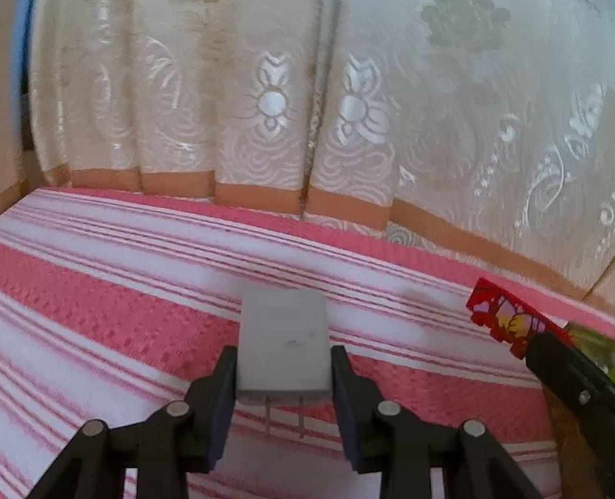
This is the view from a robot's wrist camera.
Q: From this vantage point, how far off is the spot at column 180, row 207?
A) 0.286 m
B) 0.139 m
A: A
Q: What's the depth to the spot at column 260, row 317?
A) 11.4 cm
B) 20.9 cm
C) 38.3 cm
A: A
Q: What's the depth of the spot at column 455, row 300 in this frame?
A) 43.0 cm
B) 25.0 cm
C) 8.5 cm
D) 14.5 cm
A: B
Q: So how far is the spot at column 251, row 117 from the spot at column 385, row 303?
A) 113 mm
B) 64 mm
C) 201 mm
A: C
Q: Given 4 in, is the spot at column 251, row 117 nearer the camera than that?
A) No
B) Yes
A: A
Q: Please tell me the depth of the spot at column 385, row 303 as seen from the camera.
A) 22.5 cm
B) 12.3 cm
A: A
